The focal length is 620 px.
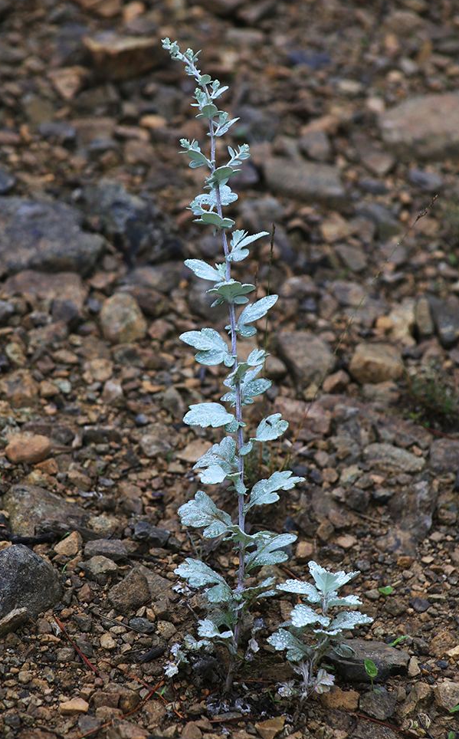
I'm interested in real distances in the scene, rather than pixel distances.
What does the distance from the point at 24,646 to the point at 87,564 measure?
0.37 meters

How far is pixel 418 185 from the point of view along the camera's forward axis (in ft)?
16.1

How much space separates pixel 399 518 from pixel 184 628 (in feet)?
3.61

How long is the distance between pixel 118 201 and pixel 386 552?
281 centimetres

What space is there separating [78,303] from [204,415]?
1963 millimetres

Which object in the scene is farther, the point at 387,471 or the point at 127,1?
the point at 127,1

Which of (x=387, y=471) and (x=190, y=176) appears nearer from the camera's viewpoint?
(x=387, y=471)

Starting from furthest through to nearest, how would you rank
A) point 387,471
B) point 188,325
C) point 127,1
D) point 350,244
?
point 127,1
point 350,244
point 188,325
point 387,471

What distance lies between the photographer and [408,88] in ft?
18.7

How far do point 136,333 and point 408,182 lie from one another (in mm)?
2693

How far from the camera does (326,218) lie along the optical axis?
4.59 m

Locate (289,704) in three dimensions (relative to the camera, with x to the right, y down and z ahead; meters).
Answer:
(0.20, 1.11, 2.06)

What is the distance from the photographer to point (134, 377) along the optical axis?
340cm

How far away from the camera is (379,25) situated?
243 inches

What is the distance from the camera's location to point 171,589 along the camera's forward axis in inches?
94.5

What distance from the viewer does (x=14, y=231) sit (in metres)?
3.91

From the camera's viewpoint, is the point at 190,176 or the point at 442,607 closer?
the point at 442,607

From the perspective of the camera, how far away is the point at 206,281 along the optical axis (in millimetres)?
3953

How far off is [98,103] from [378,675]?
15.2 ft

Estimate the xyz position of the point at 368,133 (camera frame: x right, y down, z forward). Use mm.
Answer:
(1177, -2006, 5307)

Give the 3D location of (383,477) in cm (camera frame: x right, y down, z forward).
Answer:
(73, 51, 298)

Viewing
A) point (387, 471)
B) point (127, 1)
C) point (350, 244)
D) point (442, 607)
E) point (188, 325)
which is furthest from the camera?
point (127, 1)

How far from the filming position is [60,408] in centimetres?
317
